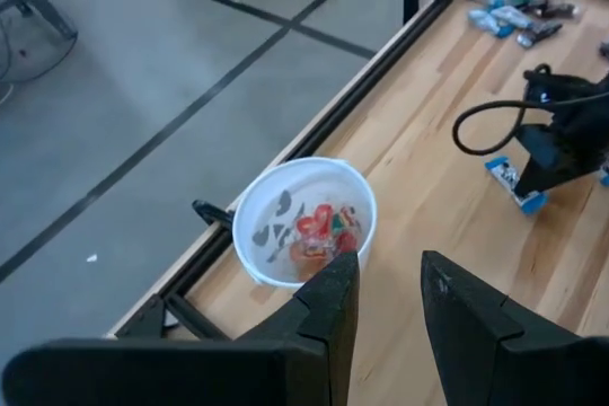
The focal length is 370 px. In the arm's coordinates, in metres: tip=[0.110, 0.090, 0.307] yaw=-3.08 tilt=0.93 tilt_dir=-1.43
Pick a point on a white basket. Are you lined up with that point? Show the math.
White basket: at (307, 220)
Spot straight below the gripper: (405, 392)
Gap right in the picture: about -0.105 m
Gap up in the picture: about 0.183 m
Picture right, in the arm's axes = (cos(yaw), sin(yaw)) = (cos(-3.08), sin(-3.08)) = (-0.998, -0.062)
Picture up, in the arm's axes = (-sin(yaw), cos(yaw)) = (0.062, -0.998)
Move = gap right * picture right + gap up * picture up = -0.105 * (-0.998, -0.062) + 0.183 * (0.062, -0.998) = (0.116, -0.176) m
Target = tip + move = (0.110, 0.090) + (0.116, -0.176) = (0.226, -0.086) m
Distance to move = sqrt(0.116^2 + (-0.176)^2) = 0.211 m
Lined up (within 0.02 m)? 0.211 >= 0.02, so no
